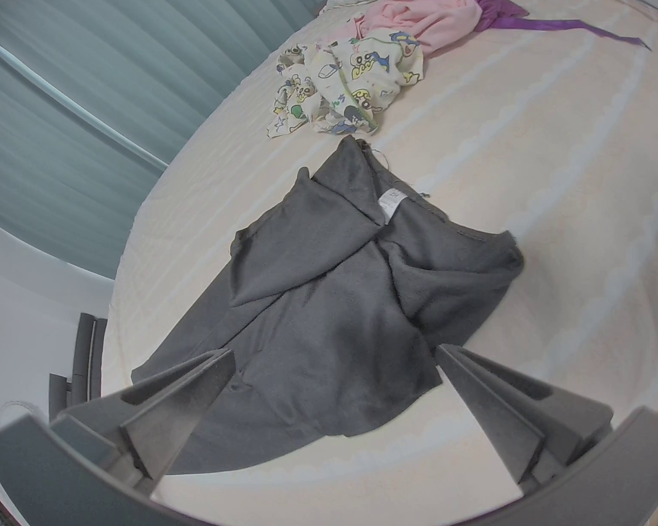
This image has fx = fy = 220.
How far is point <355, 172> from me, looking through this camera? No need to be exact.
195 mm
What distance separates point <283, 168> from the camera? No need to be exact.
292 mm
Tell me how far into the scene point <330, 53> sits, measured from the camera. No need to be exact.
235 mm
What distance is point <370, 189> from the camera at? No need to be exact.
182 mm
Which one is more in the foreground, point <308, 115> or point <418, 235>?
point <418, 235>
